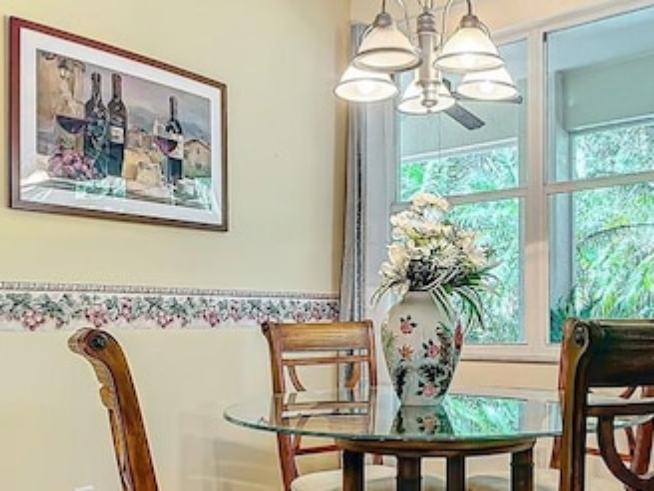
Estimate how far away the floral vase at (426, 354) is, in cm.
205.1
